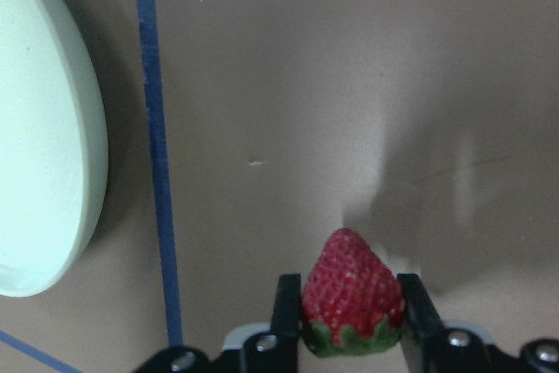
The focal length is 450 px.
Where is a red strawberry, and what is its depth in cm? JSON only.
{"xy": [352, 296], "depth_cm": 13.2}
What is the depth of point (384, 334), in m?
0.130
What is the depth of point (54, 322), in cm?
27.3
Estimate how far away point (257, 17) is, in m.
0.161
